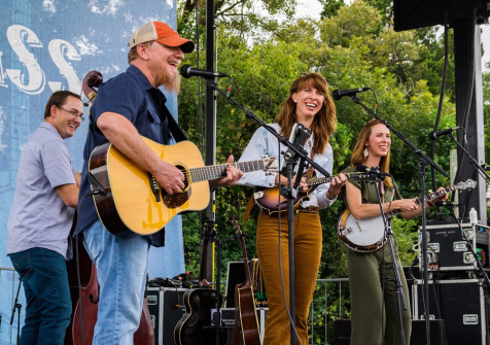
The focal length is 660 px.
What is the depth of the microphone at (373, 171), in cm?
431.6
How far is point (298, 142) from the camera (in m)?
3.56
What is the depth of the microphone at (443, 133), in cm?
543.6
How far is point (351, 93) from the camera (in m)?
4.80
